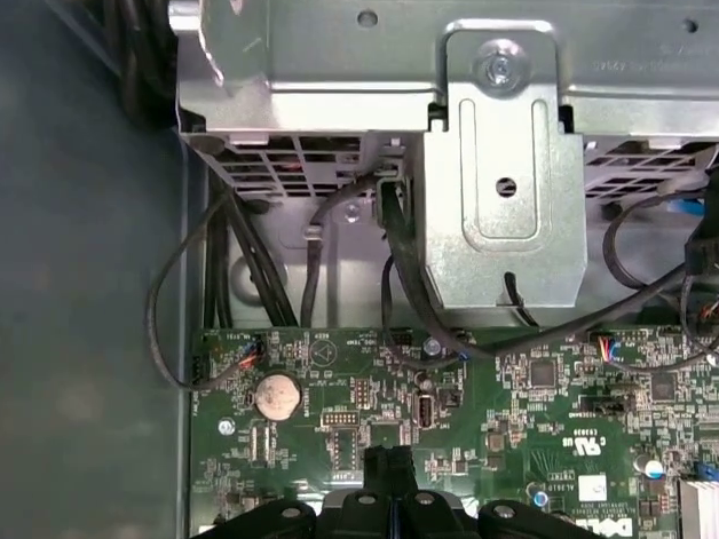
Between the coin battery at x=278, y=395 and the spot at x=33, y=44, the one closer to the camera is the spot at x=33, y=44.
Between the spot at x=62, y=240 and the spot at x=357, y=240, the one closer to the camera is the spot at x=62, y=240.
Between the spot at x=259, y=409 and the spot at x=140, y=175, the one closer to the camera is the spot at x=140, y=175.
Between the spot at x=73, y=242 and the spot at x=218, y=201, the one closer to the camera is the spot at x=73, y=242.
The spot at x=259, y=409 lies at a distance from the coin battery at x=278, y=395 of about 1.1 centimetres.
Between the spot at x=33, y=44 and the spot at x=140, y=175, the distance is 5.8 centimetres.
